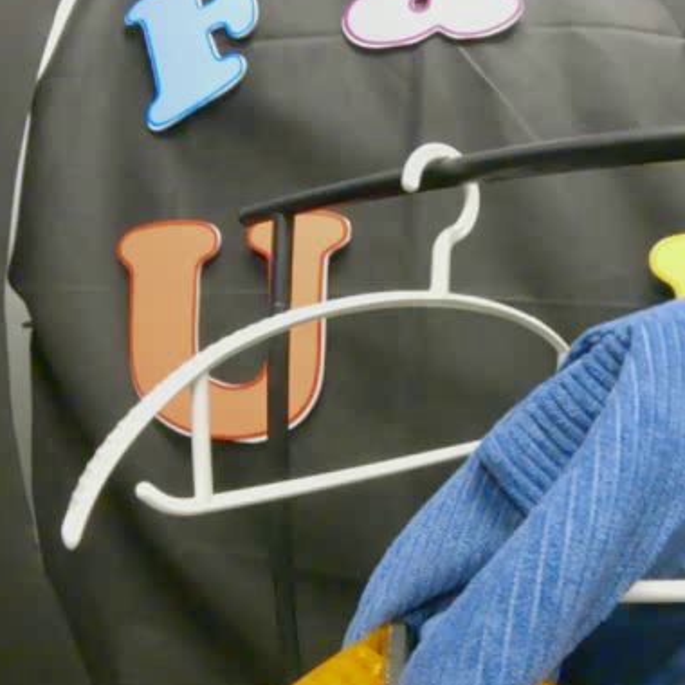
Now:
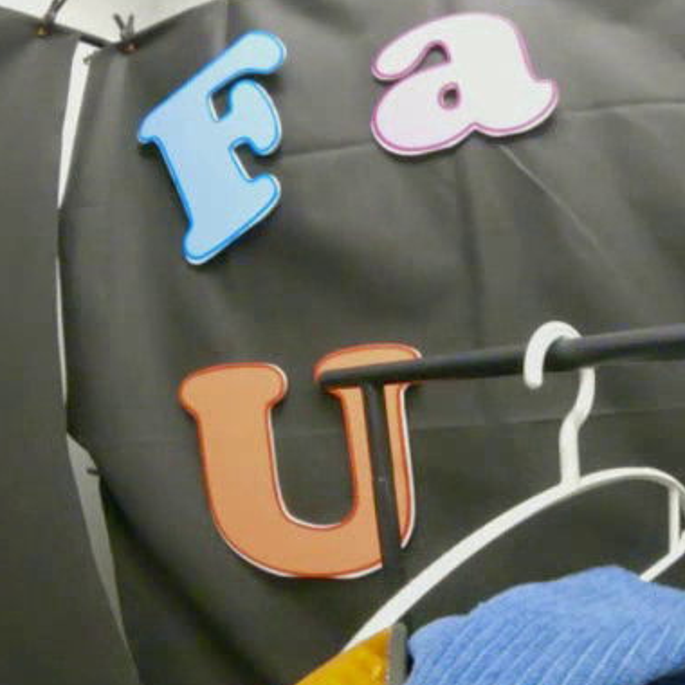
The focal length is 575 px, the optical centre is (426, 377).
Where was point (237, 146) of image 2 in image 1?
[214, 30]
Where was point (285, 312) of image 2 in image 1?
[231, 178]
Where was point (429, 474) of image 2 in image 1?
[342, 342]
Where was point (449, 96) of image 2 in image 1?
[420, 1]
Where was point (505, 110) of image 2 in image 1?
[470, 17]
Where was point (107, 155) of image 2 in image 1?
[93, 34]
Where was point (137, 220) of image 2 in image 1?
[110, 90]
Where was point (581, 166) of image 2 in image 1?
[533, 73]
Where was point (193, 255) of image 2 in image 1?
[155, 122]
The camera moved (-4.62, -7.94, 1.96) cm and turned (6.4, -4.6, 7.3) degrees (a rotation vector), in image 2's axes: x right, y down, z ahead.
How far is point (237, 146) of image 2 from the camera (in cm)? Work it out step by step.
Same point in image 1: (214, 30)
Lens distortion: too large to triangulate
Estimated depth ≈ 63.8 cm
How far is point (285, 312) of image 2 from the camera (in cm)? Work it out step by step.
Same point in image 1: (231, 178)
Lens distortion: too large to triangulate
Estimated depth ≈ 62.7 cm
